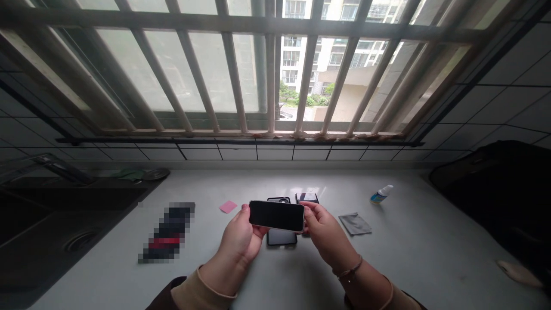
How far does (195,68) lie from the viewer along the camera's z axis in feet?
1.241

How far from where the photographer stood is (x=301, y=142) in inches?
21.30

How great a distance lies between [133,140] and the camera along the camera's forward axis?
52.9 centimetres

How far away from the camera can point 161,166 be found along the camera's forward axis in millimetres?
593

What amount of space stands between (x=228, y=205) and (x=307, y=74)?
0.573 meters

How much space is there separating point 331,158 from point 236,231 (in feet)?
1.627

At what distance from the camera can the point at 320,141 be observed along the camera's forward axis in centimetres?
53.6

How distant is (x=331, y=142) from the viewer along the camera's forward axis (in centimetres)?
54.3

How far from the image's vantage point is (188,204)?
0.446 metres

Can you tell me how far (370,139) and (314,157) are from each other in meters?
0.231

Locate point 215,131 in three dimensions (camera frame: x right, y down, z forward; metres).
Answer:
(-0.237, -0.121, 0.512)

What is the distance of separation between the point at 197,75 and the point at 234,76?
103 mm

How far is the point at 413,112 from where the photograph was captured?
0.488 metres

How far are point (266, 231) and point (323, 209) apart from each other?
151mm

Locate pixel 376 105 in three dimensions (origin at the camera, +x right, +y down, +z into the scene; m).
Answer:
(0.470, -0.323, 0.669)

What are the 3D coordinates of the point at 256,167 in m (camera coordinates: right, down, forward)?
(-0.100, 0.069, 0.607)

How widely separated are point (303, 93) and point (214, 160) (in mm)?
484

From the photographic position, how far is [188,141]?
1.720ft
